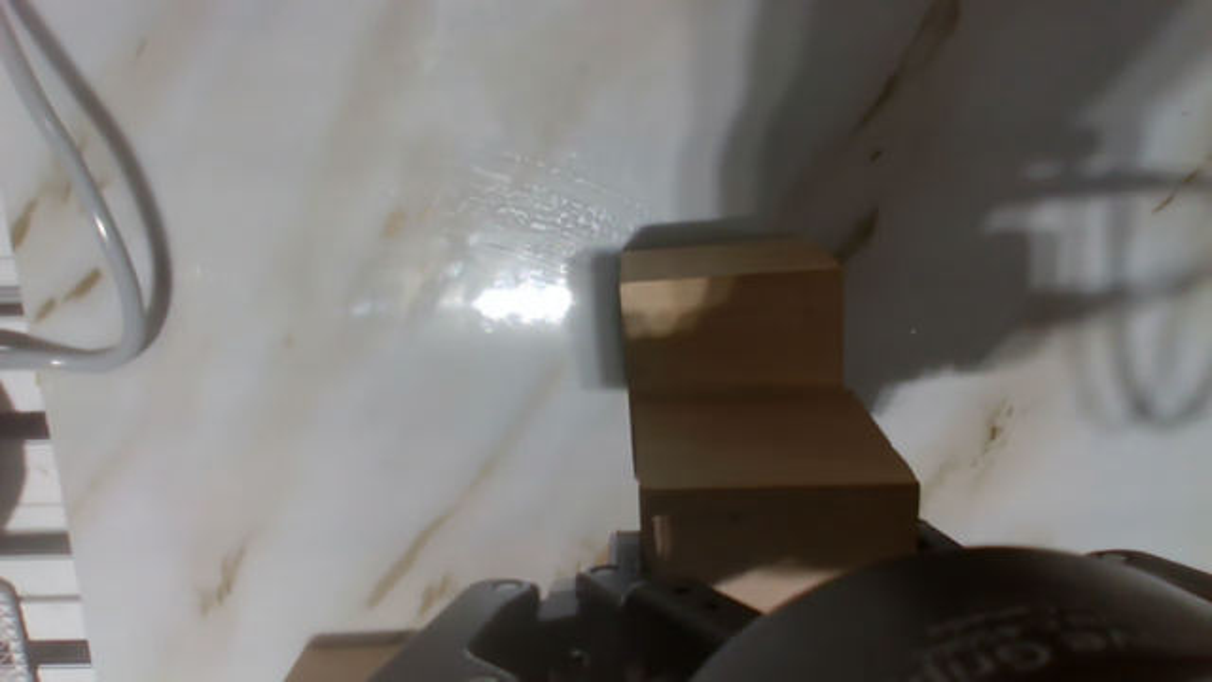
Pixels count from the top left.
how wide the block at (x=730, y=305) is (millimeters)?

About 59mm, judging by the image.

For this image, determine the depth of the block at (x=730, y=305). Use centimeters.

It's 23cm away.

